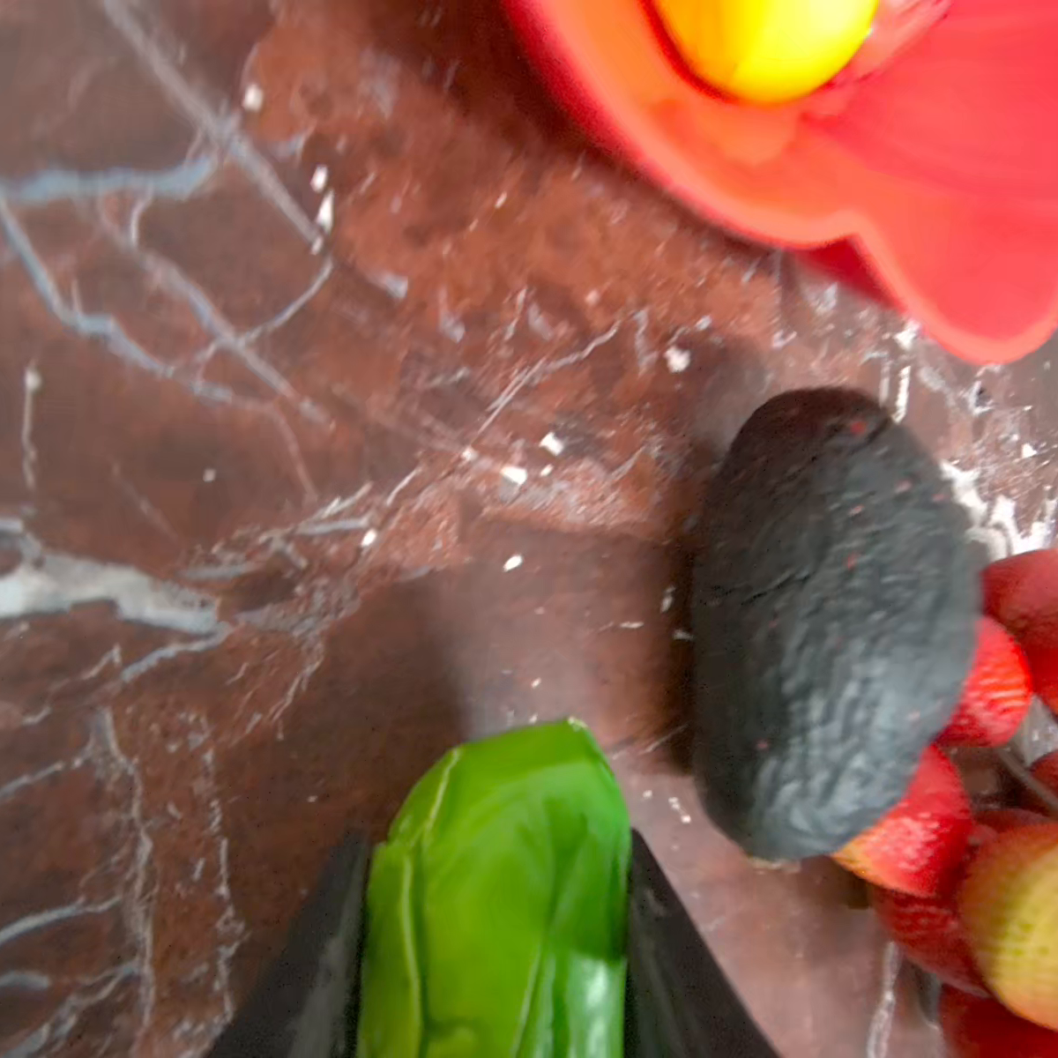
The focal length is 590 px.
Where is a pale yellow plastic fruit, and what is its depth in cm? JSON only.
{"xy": [766, 49], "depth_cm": 13.0}
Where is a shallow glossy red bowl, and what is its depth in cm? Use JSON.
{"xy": [966, 156], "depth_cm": 16.1}
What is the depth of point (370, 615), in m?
0.111
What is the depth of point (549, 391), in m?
0.130
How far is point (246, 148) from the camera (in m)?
0.104
